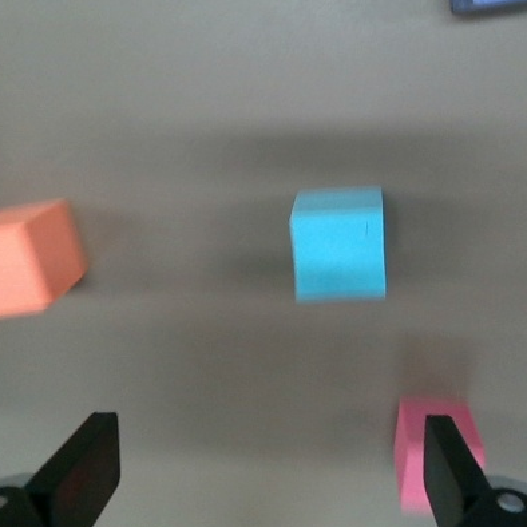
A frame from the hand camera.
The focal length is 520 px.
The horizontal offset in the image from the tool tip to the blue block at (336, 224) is 2.9 centimetres right.
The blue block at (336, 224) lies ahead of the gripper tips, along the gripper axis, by 17.4 centimetres.
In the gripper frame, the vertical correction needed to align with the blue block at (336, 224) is 5.1 centimetres up.
